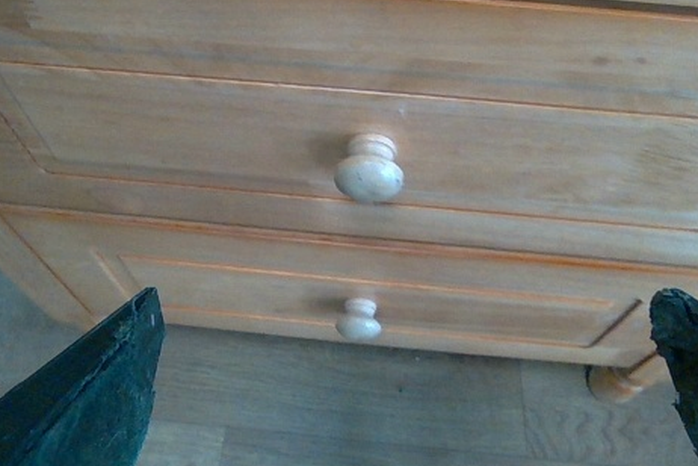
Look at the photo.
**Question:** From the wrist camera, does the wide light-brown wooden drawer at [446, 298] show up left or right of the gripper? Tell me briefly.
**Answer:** Right, I think.

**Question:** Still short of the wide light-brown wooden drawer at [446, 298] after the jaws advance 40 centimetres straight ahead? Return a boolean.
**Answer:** False

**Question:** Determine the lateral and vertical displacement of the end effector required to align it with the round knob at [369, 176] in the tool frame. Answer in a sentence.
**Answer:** It's 0.2 centimetres to the left and 4.0 centimetres down in the gripper's frame.

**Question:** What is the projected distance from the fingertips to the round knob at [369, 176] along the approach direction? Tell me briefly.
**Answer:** 10.9 centimetres more.

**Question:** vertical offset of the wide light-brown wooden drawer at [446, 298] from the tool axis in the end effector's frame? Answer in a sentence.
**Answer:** Move 16.0 centimetres down.

